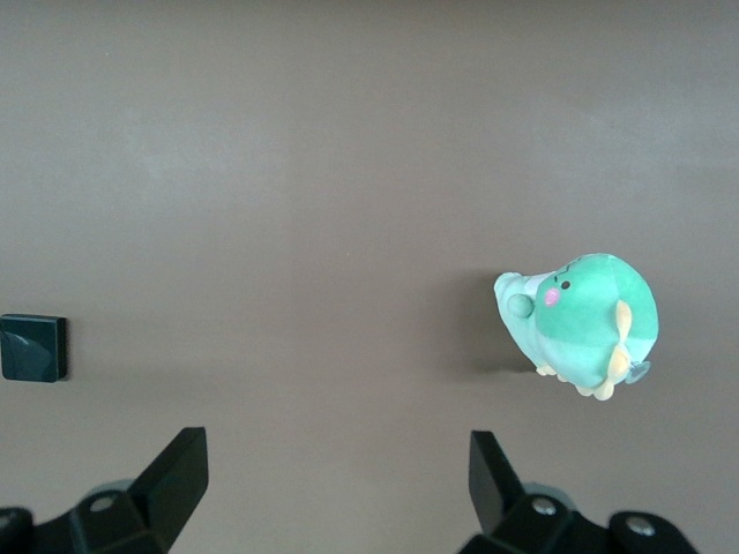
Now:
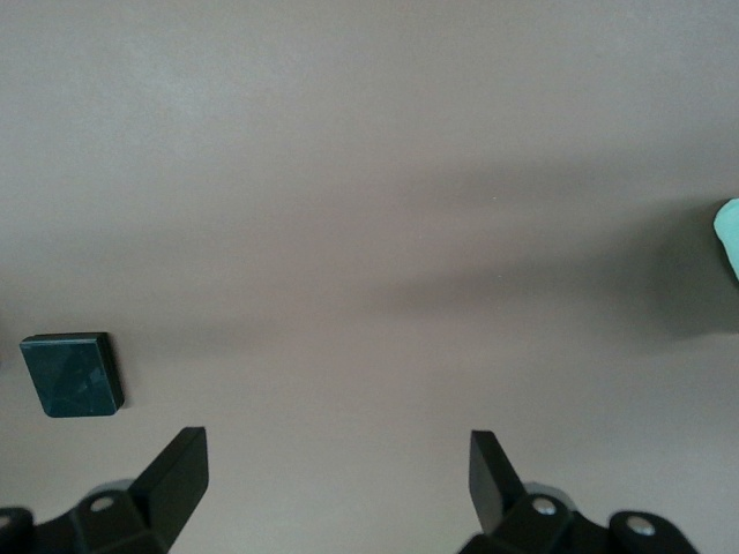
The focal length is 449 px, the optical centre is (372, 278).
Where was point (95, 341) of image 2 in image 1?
[55, 322]
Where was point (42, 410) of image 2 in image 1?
[1, 372]
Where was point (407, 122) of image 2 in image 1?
[293, 199]
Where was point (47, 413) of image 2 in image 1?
[4, 375]
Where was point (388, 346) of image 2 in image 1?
[268, 353]
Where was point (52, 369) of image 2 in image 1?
[17, 340]
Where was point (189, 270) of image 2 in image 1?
[135, 279]
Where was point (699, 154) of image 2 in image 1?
[482, 241]
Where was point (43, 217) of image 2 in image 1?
[41, 230]
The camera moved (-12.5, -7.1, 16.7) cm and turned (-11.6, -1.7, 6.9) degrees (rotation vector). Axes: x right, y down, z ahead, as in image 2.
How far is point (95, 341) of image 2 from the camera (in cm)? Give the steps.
Match in image 1: (55, 322)
Lens distortion: small
Corrected for the turn = (55, 322) rotated by (11.6, 1.7, -6.9) degrees = (79, 267)
Parallax in y = 267 - 341 = -74 px
Pixels from centre = 267 - 278 = -11 px
Depth = (focal length * move down - pixels from centre * move ahead) / parallax = (449 * (-7.1) - (-11) * 16.7) / (-74) = (-3187.9 - (-183.7)) / (-74) = -3004.2 / (-74) = 40.6 cm
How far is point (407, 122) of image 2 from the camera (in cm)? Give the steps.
Match in image 1: (293, 199)
Lens distortion: small
Corrected for the turn = (293, 199) rotated by (11.6, 1.7, -6.9) degrees = (288, 111)
Parallax in x = 288 - 407 = -119 px
Pixels from centre = 288 - 372 = -84 px
Depth = (focal length * move right - pixels from centre * move ahead) / parallax = (449 * (-12.5) - (-84) * 16.7) / (-119) = (-5612.5 - (-1402.8)) / (-119) = -4209.7 / (-119) = 35.4 cm
